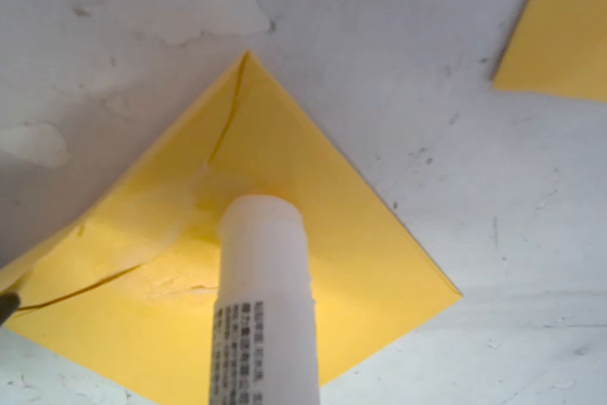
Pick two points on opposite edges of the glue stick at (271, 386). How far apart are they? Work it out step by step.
Real size ≈ 2.3 cm
Edge pixels: (211, 386), (318, 386)
Size in the image = 318 - 211 = 107 px
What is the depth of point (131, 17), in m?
0.08
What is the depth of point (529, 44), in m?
0.09
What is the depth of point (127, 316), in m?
0.13
